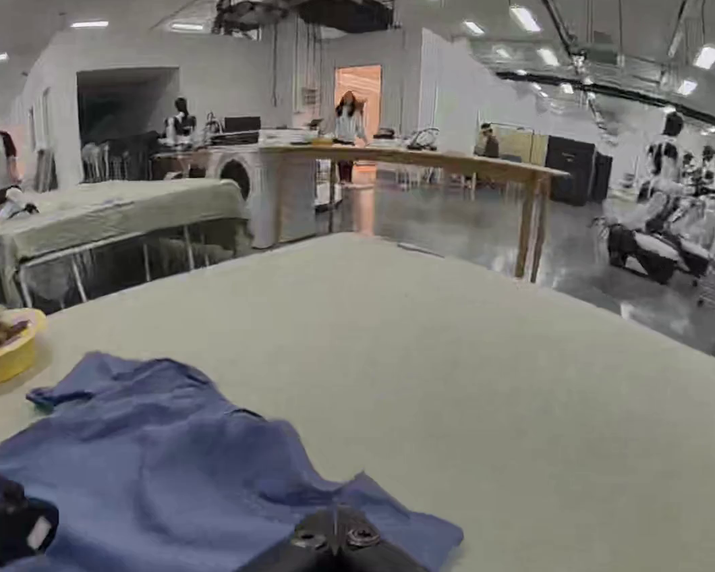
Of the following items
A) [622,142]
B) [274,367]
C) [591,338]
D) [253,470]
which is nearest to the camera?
[253,470]

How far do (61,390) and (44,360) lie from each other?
17.6 centimetres

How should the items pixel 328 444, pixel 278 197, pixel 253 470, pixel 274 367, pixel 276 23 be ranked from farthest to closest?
pixel 276 23
pixel 278 197
pixel 274 367
pixel 328 444
pixel 253 470

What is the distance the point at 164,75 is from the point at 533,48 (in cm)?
700.8

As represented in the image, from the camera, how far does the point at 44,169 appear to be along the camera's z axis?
4.829 m

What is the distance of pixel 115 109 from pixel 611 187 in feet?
30.378

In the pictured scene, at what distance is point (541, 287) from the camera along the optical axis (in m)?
0.930

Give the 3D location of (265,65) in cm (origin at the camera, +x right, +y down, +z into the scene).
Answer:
(-183.8, -472.2, 721.4)

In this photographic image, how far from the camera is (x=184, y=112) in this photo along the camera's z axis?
5.444 metres

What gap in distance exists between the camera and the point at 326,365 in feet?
1.739

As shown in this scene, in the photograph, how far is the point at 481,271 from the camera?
100.7 cm

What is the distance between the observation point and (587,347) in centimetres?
63.8

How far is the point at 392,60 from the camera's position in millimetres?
6540

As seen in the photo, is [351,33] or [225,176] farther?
[351,33]

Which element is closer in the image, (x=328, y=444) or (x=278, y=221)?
(x=328, y=444)

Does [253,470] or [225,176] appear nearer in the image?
[253,470]

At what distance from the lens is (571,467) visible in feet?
1.162

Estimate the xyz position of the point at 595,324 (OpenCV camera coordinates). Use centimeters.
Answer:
(52.4, 6.6, 74.2)

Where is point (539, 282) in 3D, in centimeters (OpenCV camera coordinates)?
(129.3, -6.2, 255.9)

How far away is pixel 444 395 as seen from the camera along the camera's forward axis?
47.7cm

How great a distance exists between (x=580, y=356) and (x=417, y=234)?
3061 millimetres

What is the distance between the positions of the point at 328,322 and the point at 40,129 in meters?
6.998

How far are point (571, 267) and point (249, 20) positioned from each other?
7.411 m
